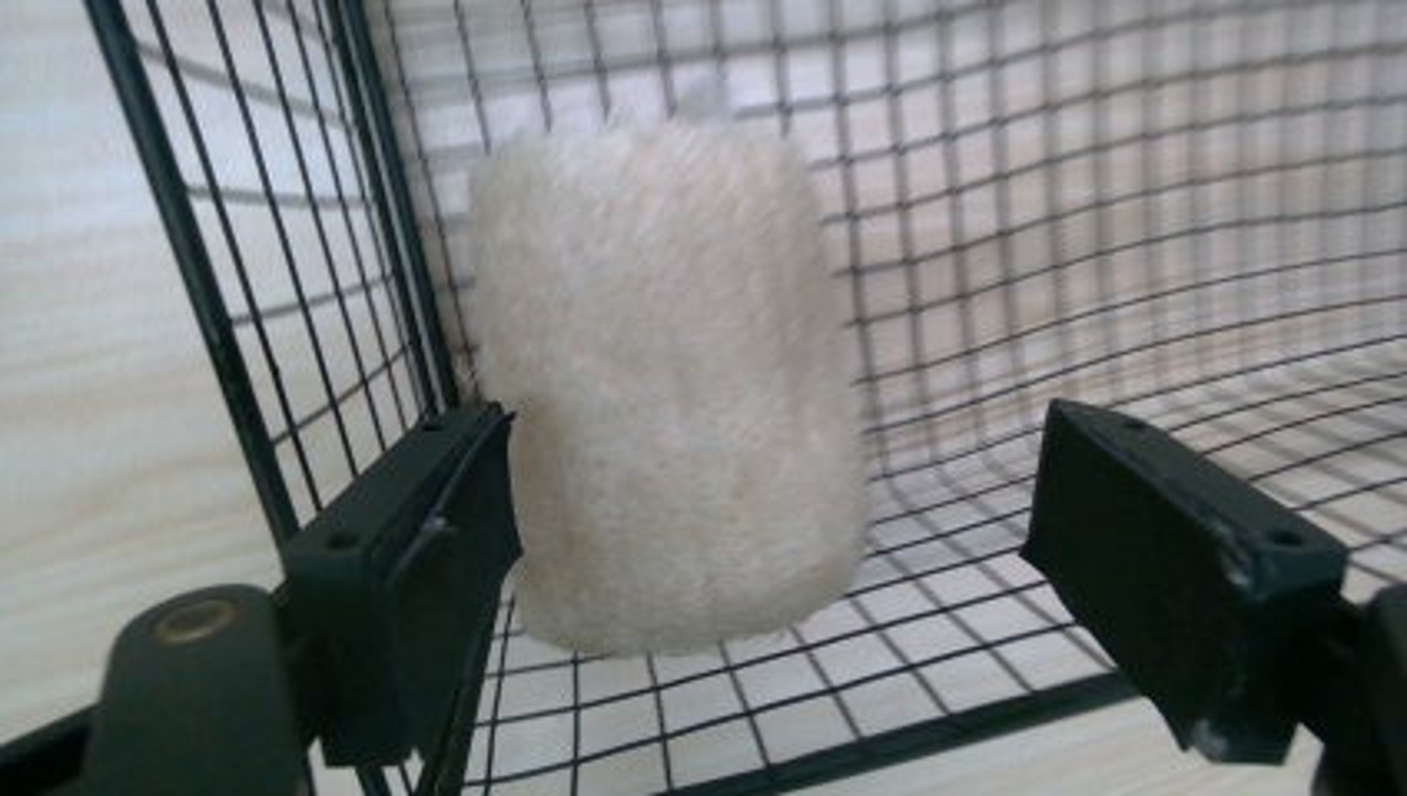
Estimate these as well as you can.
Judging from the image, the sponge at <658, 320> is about 7.4cm long.
